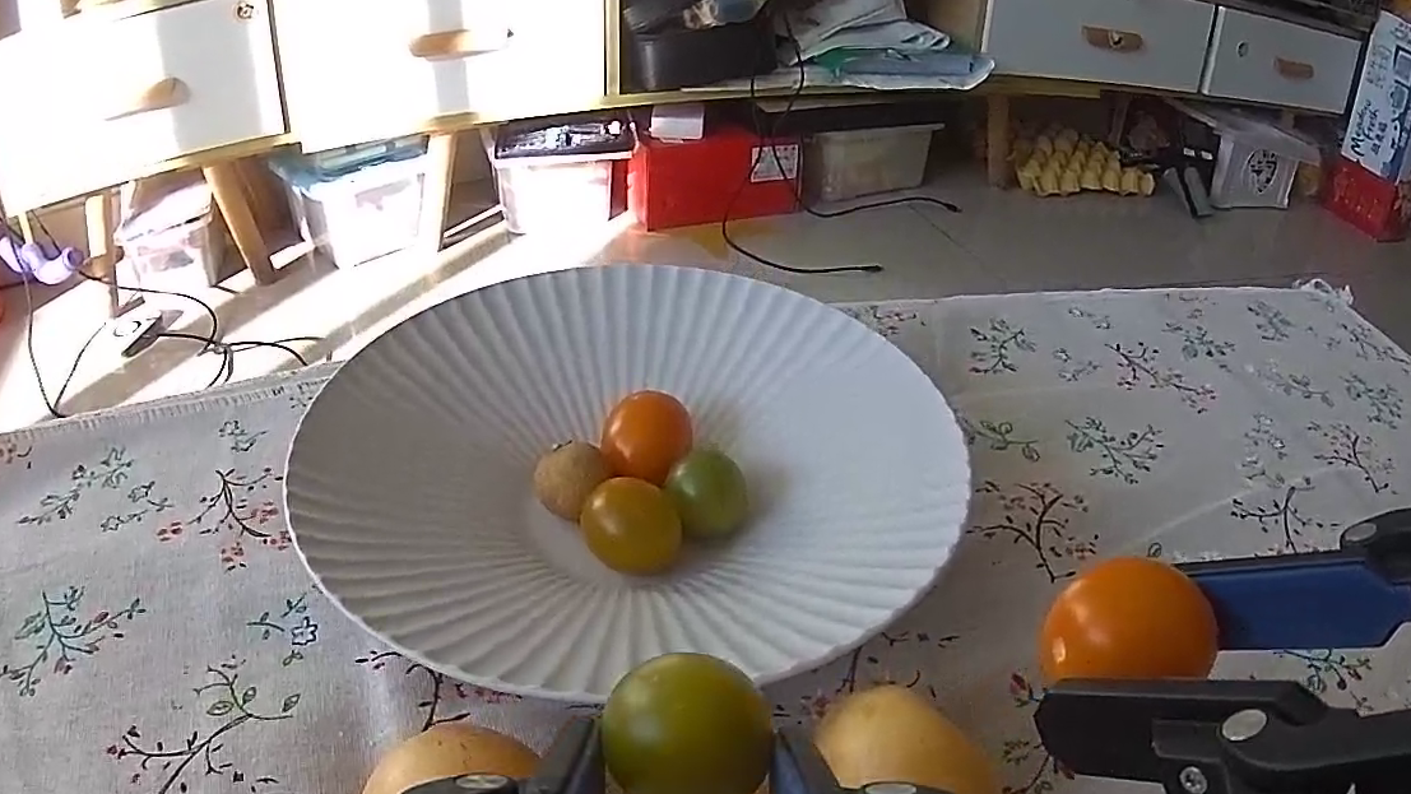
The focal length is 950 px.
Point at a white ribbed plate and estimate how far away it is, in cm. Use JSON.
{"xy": [418, 524], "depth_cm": 28.1}
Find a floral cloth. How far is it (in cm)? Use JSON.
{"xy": [114, 651], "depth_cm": 25.8}
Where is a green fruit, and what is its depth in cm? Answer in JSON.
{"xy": [687, 732], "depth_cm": 14.5}
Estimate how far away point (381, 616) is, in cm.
23.1
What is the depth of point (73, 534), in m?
0.294
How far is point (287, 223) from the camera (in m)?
1.135
